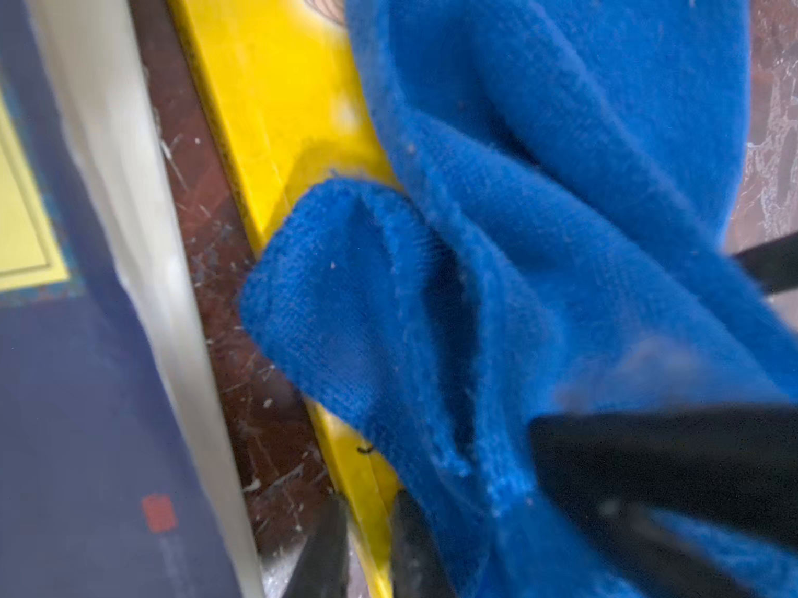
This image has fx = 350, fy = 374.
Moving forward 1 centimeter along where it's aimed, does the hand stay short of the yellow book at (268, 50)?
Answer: Yes.
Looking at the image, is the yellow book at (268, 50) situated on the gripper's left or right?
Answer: Easy: left.
